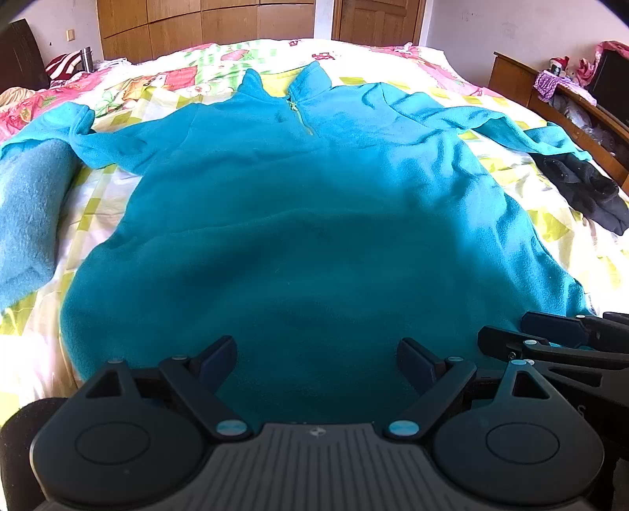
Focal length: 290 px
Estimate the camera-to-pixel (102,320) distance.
0.140 m
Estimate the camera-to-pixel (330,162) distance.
0.313 m
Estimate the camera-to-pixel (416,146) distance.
0.344 m
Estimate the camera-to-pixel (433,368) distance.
0.099 m
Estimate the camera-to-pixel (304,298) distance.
0.184 m
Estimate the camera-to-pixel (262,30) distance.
1.576 m
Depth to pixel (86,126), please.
0.251 m
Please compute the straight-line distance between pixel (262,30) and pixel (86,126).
2.077 m
